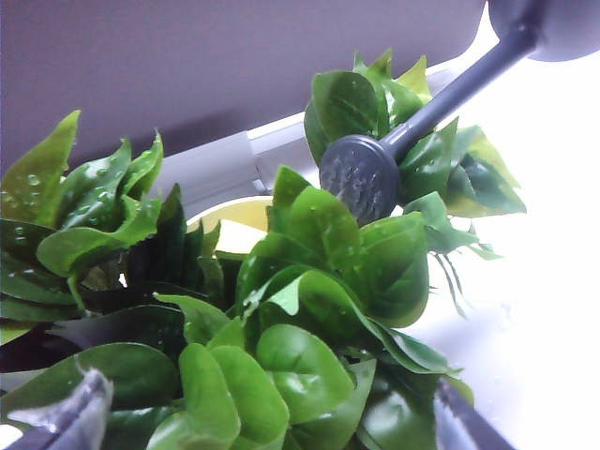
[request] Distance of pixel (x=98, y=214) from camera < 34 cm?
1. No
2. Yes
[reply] 2.
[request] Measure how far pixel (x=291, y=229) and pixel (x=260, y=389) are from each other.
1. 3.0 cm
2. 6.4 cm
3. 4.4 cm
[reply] 2.
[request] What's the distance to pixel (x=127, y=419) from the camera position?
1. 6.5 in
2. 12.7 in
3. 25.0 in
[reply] 1.
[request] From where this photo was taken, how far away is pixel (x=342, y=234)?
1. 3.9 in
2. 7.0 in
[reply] 2.
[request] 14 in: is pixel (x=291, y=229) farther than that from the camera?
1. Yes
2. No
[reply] 2.
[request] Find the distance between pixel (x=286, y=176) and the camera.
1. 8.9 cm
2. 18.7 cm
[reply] 2.
